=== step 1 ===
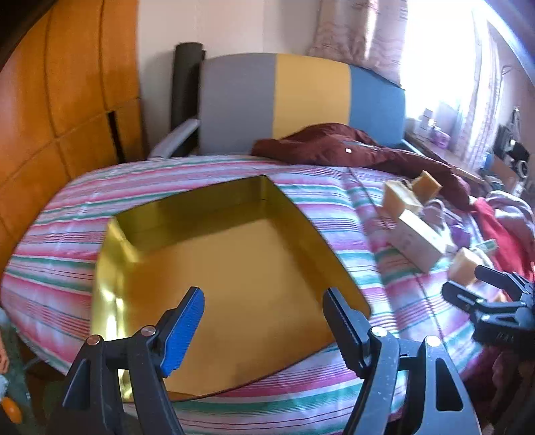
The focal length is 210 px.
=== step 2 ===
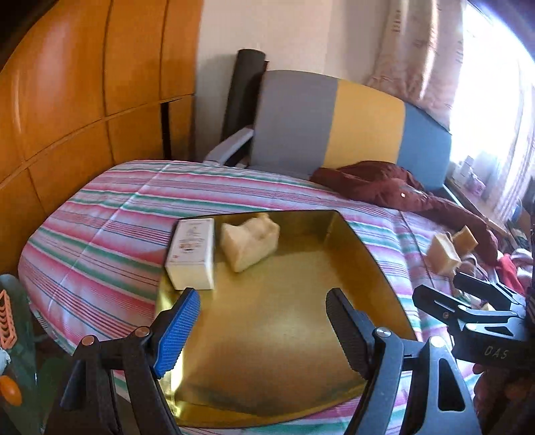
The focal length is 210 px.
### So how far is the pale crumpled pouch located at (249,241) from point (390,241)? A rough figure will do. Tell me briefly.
30 centimeters

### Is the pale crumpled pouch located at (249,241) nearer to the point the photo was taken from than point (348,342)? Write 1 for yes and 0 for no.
0

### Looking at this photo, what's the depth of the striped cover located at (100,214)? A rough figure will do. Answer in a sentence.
It's roughly 35 centimeters from the lens.

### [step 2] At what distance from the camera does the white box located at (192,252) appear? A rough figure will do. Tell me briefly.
Somewhere near 24 centimeters.

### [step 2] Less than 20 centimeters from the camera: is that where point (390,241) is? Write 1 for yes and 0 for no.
0

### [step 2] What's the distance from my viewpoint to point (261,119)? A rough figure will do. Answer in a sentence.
I'd say 91 centimeters.

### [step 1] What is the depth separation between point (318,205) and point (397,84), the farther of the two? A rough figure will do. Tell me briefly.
34 centimeters.

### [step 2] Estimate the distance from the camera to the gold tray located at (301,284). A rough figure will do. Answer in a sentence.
It's roughly 28 centimeters from the lens.

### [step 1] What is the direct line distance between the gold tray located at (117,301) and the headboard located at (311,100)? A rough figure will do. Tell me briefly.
Straight line: 104 centimeters.

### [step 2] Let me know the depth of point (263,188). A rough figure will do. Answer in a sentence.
The camera is 47 centimeters from point (263,188).

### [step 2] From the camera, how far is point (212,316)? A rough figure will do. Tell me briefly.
Estimated at 23 centimeters.

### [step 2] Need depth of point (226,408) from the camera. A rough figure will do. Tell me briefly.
Estimated at 15 centimeters.

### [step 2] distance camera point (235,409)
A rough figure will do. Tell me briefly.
About 15 centimeters from the camera.

